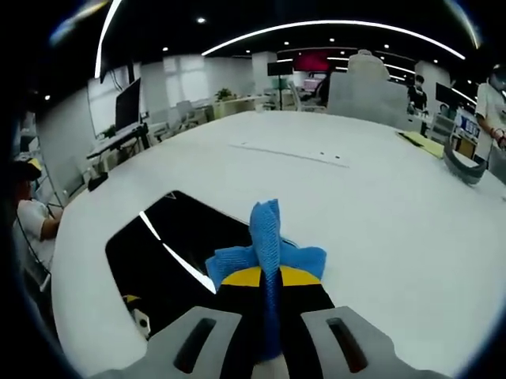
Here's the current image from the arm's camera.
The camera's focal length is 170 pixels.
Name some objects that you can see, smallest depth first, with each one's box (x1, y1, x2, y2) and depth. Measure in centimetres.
black monitor: [267, 61, 293, 77], 300.0 cm
office chair: [148, 108, 168, 129], 350.5 cm
office chair: [176, 100, 206, 129], 363.5 cm
green potted plant: [215, 88, 235, 102], 366.3 cm
office chair: [167, 107, 185, 137], 380.5 cm

